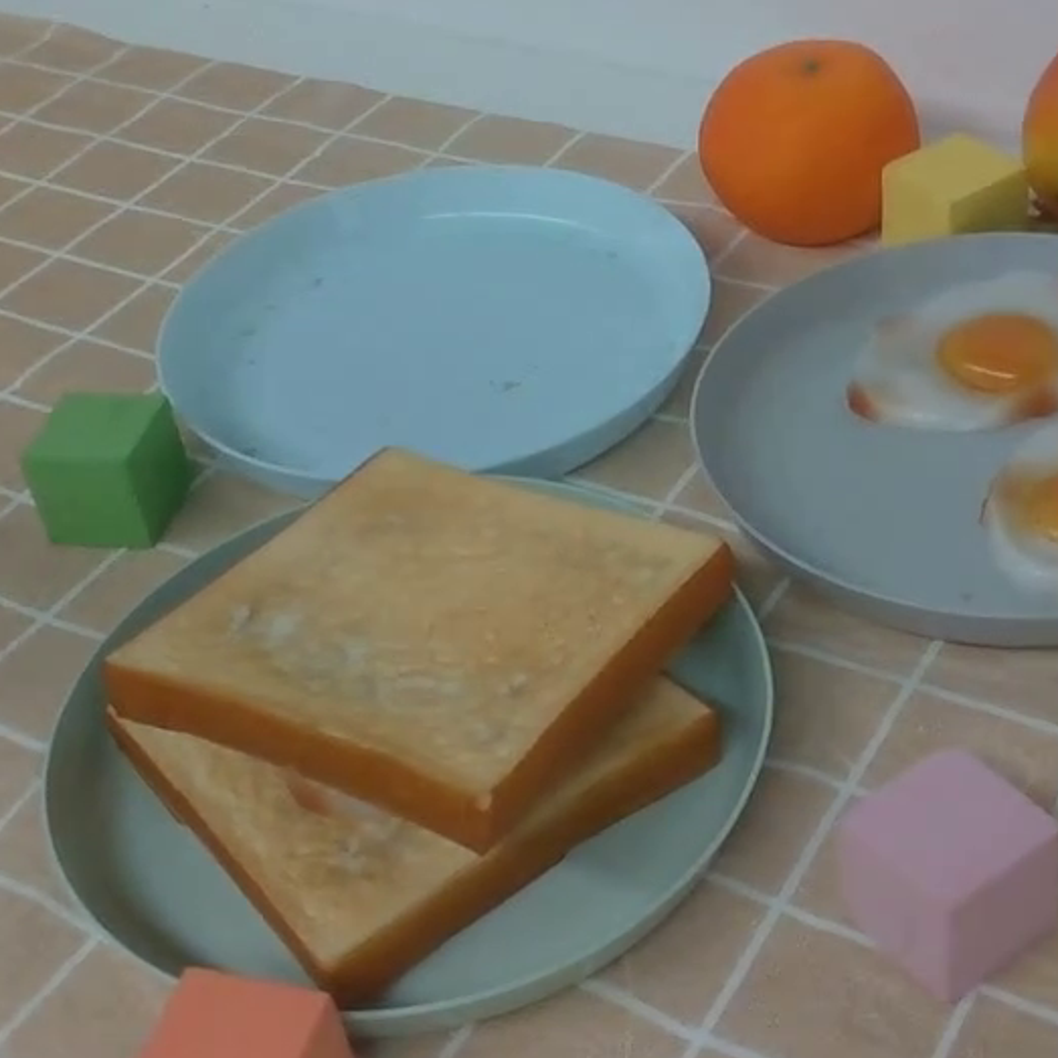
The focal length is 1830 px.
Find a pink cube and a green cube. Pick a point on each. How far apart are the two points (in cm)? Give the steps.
Pink cube: at (947, 848), depth ≈ 39.5 cm
Green cube: at (102, 464), depth ≈ 54.2 cm
Gap in the image plane ≈ 23.6 cm
Depth gap = 54.2 - 39.5 = 14.7 cm
Distance = sqrt(gap in the image plane^2 + depth gap^2) = sqrt(23.6^2 + 14.7^2) = 27.8 cm
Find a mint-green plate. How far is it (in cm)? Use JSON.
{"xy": [146, 878], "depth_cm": 45.7}
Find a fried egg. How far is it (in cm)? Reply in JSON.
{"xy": [992, 353], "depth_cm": 57.4}
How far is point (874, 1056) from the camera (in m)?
0.396
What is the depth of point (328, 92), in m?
0.784
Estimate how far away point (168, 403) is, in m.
0.592
